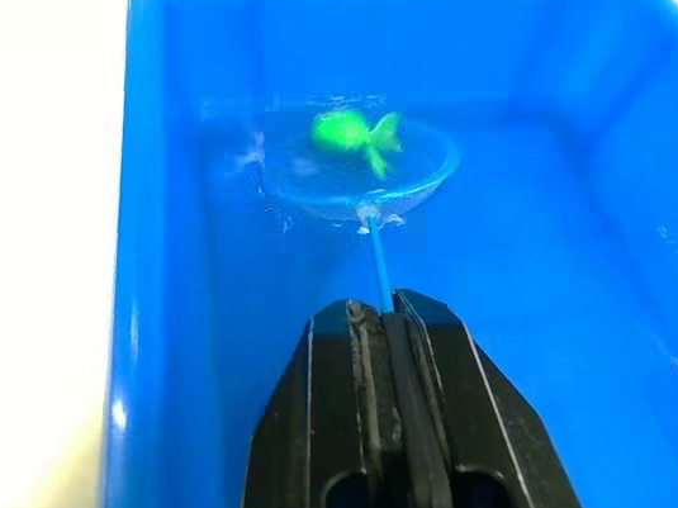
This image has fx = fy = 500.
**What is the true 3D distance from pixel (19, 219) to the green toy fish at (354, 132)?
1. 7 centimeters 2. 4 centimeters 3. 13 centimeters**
3

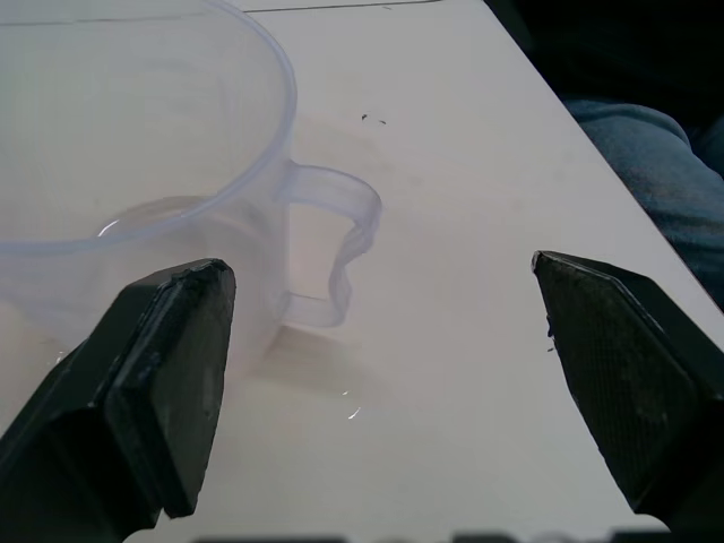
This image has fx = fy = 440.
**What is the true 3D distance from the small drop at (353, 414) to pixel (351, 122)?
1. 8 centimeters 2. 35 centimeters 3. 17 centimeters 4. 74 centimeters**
3

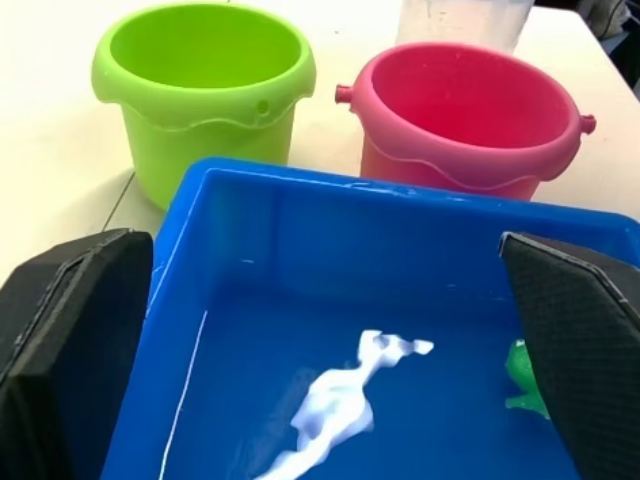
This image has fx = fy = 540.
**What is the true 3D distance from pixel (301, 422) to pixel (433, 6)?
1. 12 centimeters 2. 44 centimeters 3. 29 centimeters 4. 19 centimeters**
3

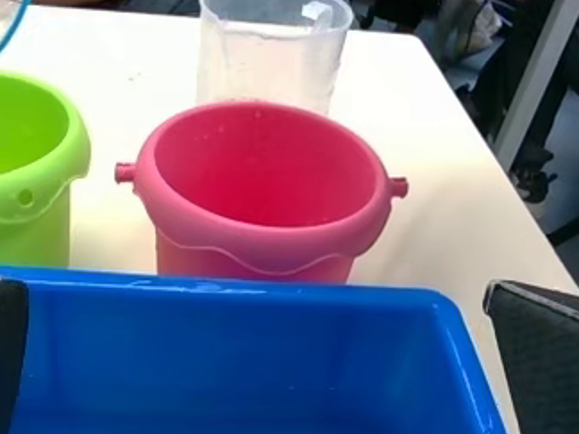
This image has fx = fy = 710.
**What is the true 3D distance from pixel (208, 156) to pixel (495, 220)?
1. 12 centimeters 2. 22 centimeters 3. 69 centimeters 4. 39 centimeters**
2

